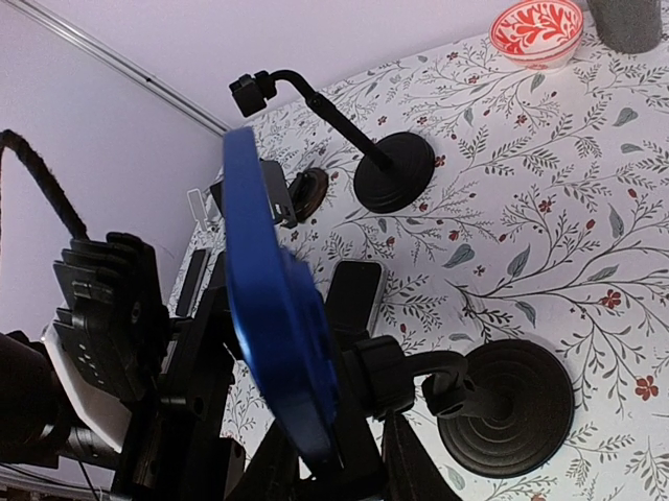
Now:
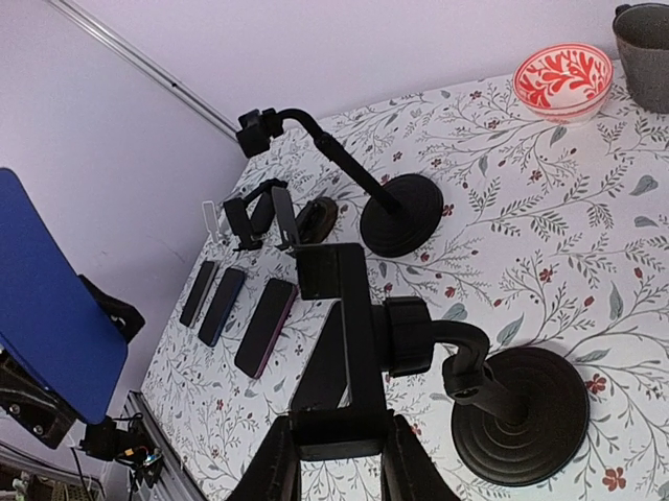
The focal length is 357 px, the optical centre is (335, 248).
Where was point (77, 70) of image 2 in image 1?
[50, 73]
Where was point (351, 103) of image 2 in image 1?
[329, 79]
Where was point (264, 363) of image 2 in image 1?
hidden
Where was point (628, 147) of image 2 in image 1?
[605, 85]
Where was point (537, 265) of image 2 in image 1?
[535, 198]
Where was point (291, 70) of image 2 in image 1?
[267, 51]
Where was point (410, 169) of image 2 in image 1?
[397, 129]
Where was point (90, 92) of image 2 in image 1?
[65, 93]
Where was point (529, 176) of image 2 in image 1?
[515, 121]
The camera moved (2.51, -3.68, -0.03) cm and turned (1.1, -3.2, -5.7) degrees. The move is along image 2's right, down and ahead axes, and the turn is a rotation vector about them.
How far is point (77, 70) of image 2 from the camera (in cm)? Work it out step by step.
In image 1: (50, 73)
Lens distortion: too large to triangulate
Depth by eye: about 61.3 cm
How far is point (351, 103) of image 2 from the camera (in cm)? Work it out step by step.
In image 1: (329, 79)
Lens distortion: too large to triangulate
Depth by eye: about 64.8 cm
